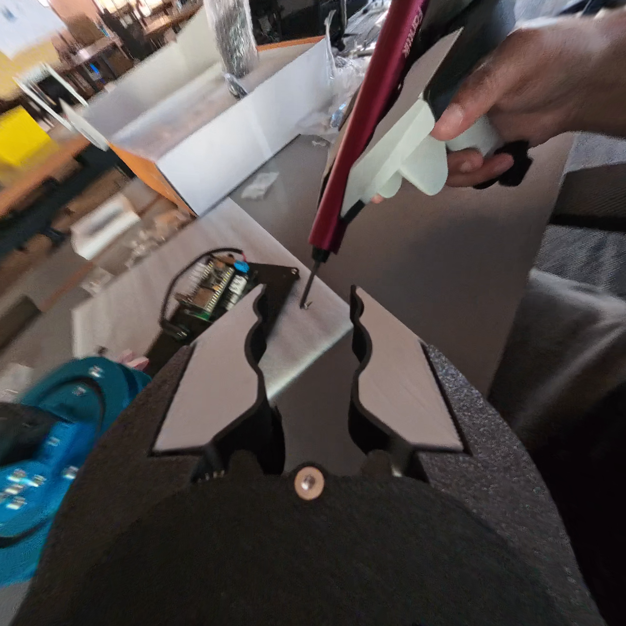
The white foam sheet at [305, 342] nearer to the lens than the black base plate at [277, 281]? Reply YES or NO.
YES.
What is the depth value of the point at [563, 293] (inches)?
12.0 in.
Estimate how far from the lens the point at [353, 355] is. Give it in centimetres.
21.2 cm.
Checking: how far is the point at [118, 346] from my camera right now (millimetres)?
308 mm.
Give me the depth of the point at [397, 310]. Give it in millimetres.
221 mm.
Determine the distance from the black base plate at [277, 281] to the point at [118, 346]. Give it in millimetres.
209 mm.
